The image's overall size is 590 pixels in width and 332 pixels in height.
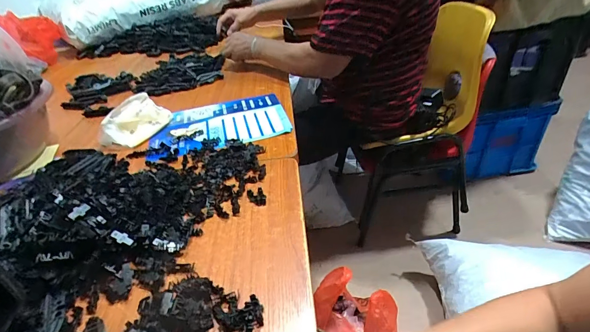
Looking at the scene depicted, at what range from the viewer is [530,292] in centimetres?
34.7

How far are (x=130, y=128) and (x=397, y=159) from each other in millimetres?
686

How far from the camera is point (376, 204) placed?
3.575ft

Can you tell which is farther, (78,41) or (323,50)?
(78,41)

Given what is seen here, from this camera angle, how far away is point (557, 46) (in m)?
1.231

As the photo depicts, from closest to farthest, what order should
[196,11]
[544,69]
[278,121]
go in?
[278,121] → [544,69] → [196,11]

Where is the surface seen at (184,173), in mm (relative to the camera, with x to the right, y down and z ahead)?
(-182, 13, 569)

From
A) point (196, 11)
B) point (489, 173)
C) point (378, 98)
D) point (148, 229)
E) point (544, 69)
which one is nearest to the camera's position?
point (148, 229)

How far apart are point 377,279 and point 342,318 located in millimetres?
247

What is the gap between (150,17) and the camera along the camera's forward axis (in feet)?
4.637

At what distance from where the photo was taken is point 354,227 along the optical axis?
1222mm

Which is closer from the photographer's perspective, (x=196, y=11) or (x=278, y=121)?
(x=278, y=121)

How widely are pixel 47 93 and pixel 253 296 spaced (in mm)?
623

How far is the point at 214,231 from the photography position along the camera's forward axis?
47.1 cm

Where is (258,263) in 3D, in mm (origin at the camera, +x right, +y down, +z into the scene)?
(-45, 119, 419)

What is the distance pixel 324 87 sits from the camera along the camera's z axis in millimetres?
989

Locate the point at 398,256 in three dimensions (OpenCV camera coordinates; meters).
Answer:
(0.335, 0.293, 1.110)

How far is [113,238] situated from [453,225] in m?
1.083

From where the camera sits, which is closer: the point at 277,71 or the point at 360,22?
the point at 360,22

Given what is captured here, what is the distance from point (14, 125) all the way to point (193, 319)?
491 mm

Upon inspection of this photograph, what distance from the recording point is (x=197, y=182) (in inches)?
21.42

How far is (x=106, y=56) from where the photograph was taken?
1.316 meters

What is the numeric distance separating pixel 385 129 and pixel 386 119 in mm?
26
